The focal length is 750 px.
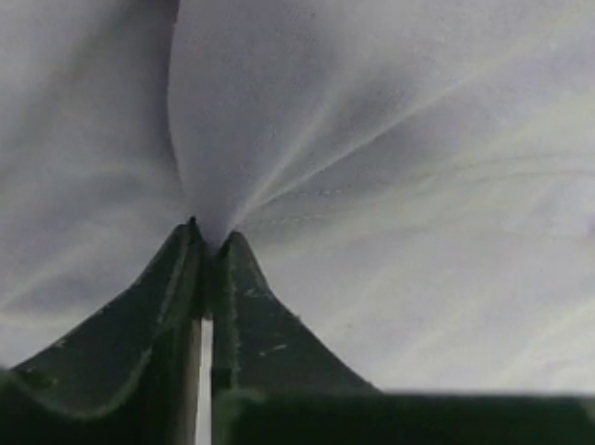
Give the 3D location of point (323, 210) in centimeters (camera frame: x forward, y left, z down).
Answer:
(17.8, -0.6, -0.3)

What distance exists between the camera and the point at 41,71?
136 millimetres

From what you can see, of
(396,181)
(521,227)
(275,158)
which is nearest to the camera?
(275,158)

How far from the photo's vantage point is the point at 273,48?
136mm

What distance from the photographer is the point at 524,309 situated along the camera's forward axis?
0.237 m

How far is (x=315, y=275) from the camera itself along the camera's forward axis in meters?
0.193

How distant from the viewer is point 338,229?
0.605 ft

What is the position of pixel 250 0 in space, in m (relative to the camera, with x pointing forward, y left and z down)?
(0.130, 0.008, -0.039)

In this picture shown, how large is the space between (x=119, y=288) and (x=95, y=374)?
10.6 centimetres

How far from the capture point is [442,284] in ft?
0.705

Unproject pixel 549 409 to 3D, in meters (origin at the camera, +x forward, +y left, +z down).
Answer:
(0.035, -0.011, 0.008)

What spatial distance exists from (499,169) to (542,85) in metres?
0.026

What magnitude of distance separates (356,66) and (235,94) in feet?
0.081

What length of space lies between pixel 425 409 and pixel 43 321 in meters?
0.162

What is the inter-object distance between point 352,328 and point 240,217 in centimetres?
7.2

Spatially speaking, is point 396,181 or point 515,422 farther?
point 396,181

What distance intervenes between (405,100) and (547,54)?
0.035m

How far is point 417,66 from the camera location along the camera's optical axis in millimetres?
153

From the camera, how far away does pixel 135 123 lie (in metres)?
0.150

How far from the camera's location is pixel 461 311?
226mm

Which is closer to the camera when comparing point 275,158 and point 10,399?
point 10,399

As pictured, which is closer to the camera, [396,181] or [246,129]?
[246,129]

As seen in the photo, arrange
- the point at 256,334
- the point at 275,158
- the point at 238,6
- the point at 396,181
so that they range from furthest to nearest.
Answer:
the point at 396,181, the point at 275,158, the point at 238,6, the point at 256,334
